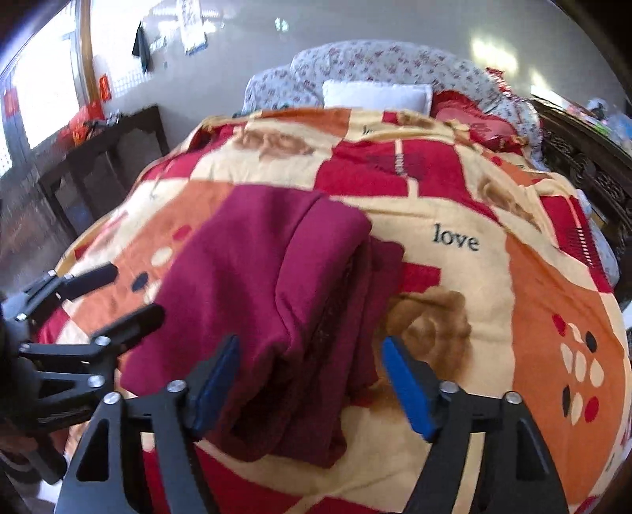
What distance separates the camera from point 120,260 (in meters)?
0.290

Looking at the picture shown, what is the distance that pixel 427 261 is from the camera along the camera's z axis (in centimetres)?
23.0

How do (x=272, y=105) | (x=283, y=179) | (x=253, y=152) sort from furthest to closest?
1. (x=272, y=105)
2. (x=253, y=152)
3. (x=283, y=179)

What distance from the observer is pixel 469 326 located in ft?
0.610

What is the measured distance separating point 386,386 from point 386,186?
9.38 inches

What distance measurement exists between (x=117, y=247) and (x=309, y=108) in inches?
21.40

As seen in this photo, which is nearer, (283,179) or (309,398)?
(309,398)

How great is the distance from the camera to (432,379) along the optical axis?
76mm

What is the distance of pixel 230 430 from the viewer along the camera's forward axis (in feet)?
0.318

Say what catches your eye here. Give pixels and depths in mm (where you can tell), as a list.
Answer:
- garment (268, 284): 171 mm
- dark side table (110, 142)

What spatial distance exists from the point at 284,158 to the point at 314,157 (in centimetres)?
5.0

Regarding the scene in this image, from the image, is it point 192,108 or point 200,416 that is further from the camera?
point 192,108

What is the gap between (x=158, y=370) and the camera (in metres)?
0.138

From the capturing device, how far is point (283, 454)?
0.124 metres

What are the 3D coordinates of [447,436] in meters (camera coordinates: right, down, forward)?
(0.039, 0.046, 0.049)

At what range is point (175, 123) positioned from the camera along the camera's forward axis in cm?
133.6

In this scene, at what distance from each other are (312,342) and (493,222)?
275mm

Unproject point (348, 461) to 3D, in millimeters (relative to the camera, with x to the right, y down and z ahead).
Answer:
(26, 131, 129)
